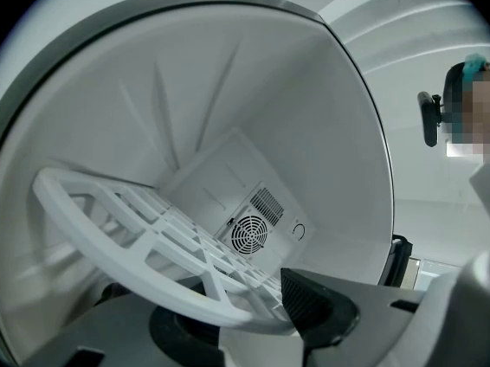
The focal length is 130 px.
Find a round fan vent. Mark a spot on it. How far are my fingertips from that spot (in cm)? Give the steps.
Where the fingertips would meet: at (264, 261), depth ≈ 11.0 cm
Round fan vent: at (250, 234), depth ≈ 24.8 cm
Ahead = object depth − fingertip depth = 24.8 − 11.0 = 13.8 cm
Right of the fingertips ≈ -1.7 cm
Down from the fingertips ≈ 1.0 cm
Total distance = √(ahead² + right² + down²) = √(13.8² + (-1.7)² + 1.0²) = 13.9 cm
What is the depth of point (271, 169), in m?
0.26
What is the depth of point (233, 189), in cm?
23.4
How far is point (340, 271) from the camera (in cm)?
23.8
